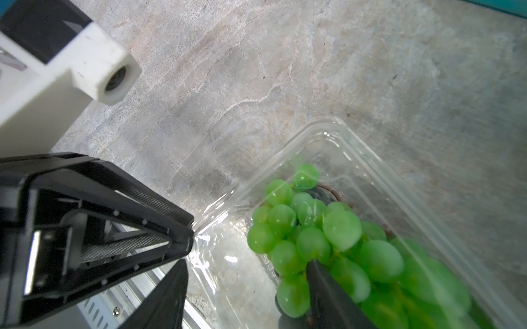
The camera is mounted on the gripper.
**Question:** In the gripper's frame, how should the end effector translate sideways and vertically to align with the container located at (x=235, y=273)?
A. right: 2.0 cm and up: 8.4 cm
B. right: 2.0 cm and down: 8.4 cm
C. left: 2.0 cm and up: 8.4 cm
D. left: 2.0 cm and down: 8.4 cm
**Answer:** D.

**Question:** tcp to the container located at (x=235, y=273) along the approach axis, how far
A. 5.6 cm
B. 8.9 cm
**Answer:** A.

